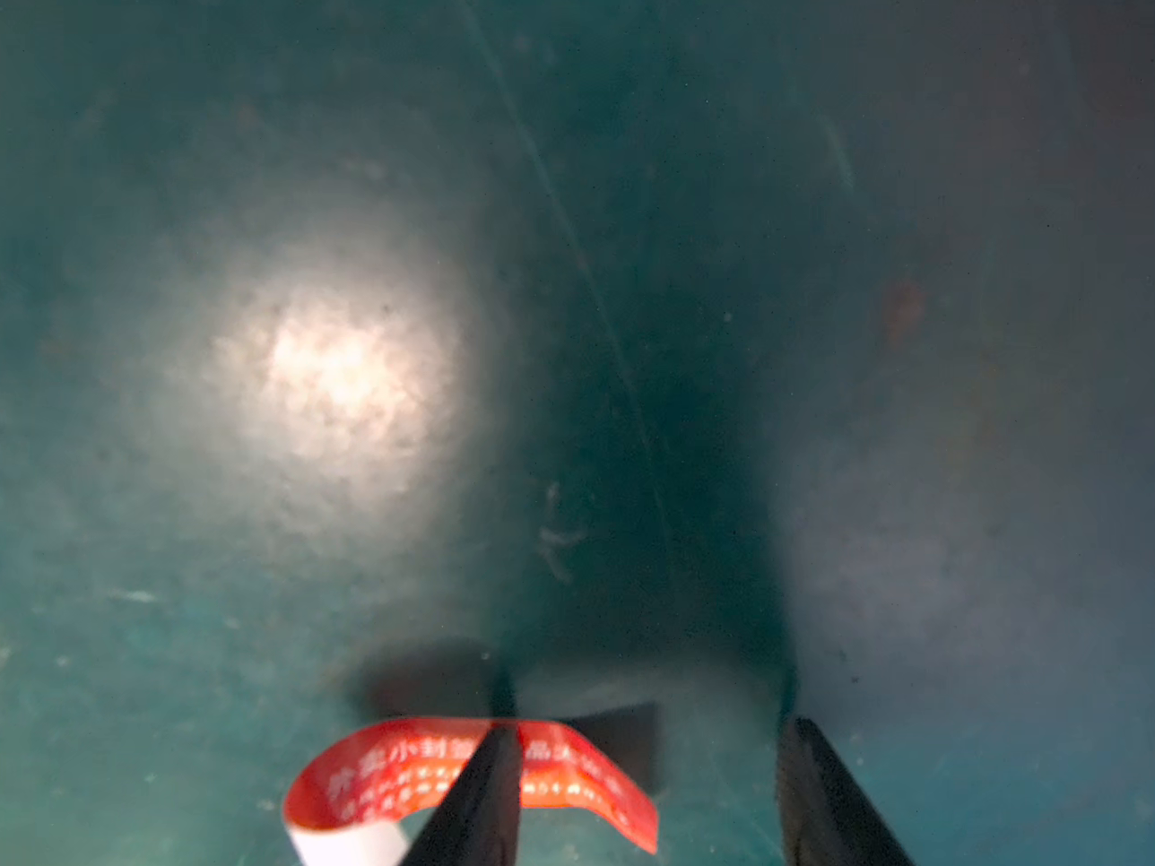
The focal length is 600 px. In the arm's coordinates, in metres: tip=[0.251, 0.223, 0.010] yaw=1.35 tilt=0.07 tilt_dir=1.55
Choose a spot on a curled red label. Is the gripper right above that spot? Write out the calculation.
Curled red label: at (389, 773)
Where the gripper would land: (640, 748)
Offset right in the picture ~ -0.038 m
Offset up in the picture ~ 0.005 m (as if seen from straight overhead; perspective puts the point's pixel below the landing spot)
Picture right, in the arm's axes = (cos(yaw), sin(yaw)) = (cos(1.35), sin(1.35)) = (0.219, 0.976)
Picture up, in the arm's axes = (-sin(yaw), cos(yaw)) = (-0.976, 0.219)
Move = offset right * picture right + offset up * picture up = -0.038 * (0.219, 0.976) + 0.005 * (-0.976, 0.219) = (-0.013, -0.036) m
New position = tip + move = (0.251, 0.223) + (-0.013, -0.036) = (0.238, 0.187) m
Distance to move = sqrt((-0.013)**2 + (-0.036)**2) = 0.038 m
Lined up (within 0.02 m)? 0.038 >= 0.02, so no
